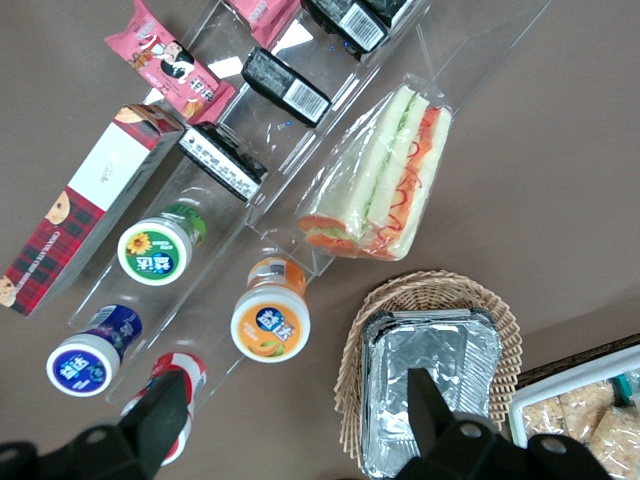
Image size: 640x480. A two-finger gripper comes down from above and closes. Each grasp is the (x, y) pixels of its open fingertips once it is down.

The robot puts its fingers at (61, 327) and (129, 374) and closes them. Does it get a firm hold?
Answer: Yes

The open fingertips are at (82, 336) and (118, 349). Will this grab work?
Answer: No

